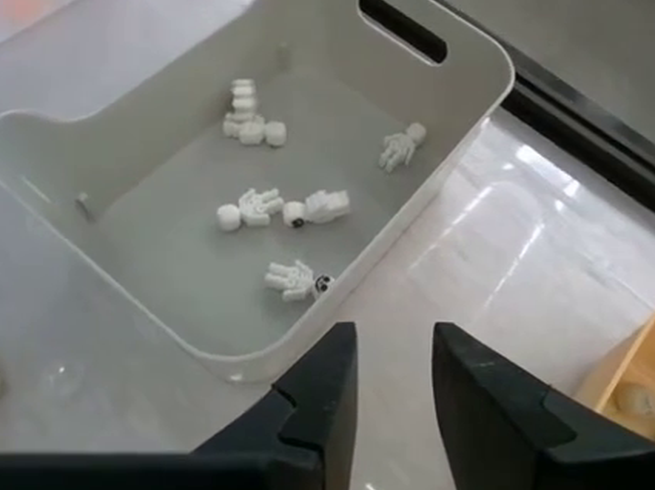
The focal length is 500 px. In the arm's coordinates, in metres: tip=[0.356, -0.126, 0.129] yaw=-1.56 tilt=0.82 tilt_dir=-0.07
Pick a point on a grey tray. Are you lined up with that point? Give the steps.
Grey tray: at (161, 285)
Where the gripper would land if lowered vertically: (355, 436)
Error right in the image ≈ -0.096 m
Error up in the image ≈ 0.068 m
Image right, in the arm's axes = (cos(yaw), sin(yaw)) = (cos(-1.56), sin(-1.56)) = (0.011, -1.000)
Image up, in the arm's axes = (-sin(yaw), cos(yaw)) = (1.000, 0.011)
Move = error right · image right + error up · image up = -0.096 · (0.011, -1.000) + 0.068 · (1.000, 0.011) = (0.067, 0.097) m
Goal = tip + move = (0.356, -0.126) + (0.067, 0.097) = (0.423, -0.029) m
Distance to move = √(0.067² + 0.097²) = 0.118 m
Lined up (within 0.02 m)? 0.118 ≥ 0.02, so no
